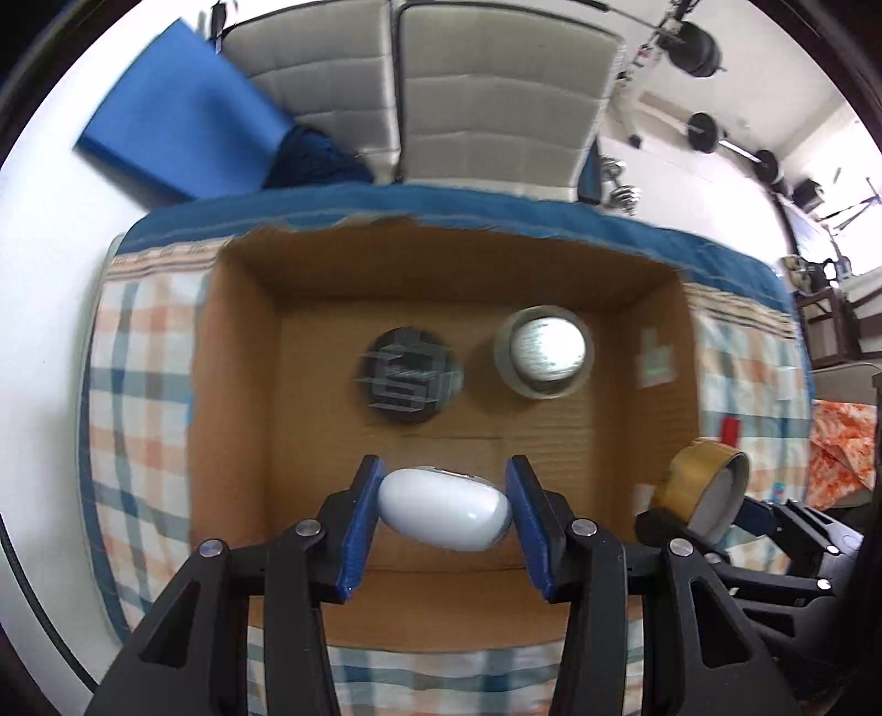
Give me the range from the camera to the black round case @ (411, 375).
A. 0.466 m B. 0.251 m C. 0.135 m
B.
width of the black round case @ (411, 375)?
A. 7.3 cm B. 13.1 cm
A.
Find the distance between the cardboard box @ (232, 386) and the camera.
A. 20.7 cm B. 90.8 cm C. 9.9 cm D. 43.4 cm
A.
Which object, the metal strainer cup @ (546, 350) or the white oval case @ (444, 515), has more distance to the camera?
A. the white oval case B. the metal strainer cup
B.
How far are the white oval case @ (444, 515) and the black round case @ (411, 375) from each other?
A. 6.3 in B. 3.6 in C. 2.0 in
A.
